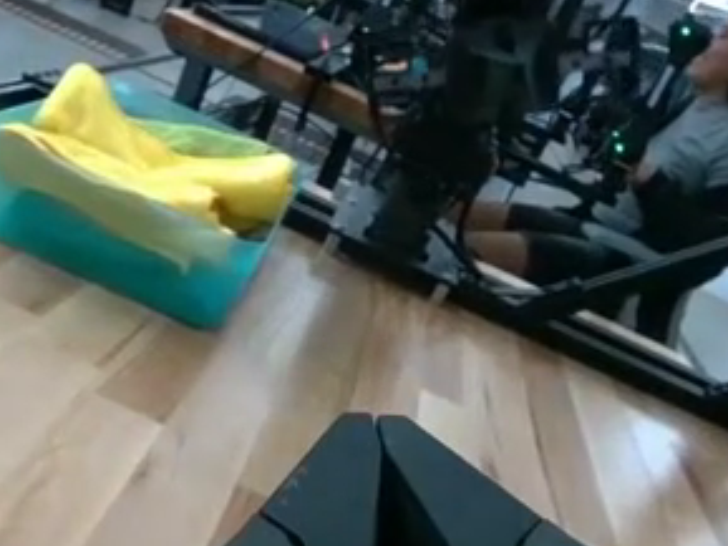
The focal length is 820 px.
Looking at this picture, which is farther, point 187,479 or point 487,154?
point 487,154

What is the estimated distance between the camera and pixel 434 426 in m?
0.52

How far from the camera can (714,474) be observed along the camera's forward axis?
655 millimetres

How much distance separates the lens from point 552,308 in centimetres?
75.7

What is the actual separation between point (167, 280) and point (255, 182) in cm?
11.7

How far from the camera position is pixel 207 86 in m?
1.78

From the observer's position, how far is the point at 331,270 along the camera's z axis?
699 millimetres

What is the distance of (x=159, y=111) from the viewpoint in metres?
0.69

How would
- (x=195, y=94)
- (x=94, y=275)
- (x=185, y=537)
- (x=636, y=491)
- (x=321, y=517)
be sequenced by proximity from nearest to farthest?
(x=321, y=517) → (x=185, y=537) → (x=94, y=275) → (x=636, y=491) → (x=195, y=94)

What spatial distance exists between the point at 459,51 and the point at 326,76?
1.15 metres

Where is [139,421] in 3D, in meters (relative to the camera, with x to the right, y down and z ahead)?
(-0.110, 0.073, 0.391)

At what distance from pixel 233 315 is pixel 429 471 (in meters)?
0.46

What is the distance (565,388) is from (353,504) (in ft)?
2.09

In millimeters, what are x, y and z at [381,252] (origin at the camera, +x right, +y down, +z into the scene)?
(14, -17, 735)

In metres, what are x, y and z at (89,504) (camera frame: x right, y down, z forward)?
(-0.114, 0.096, 0.327)

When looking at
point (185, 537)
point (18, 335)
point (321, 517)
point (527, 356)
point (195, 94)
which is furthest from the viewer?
point (195, 94)

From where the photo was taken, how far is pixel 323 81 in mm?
1695

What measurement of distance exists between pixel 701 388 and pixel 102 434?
0.61m

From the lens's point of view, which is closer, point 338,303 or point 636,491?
point 636,491

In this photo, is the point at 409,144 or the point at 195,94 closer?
the point at 409,144

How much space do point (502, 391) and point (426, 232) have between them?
18.7 cm

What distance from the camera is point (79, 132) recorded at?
0.55m

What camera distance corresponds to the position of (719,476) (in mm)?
654
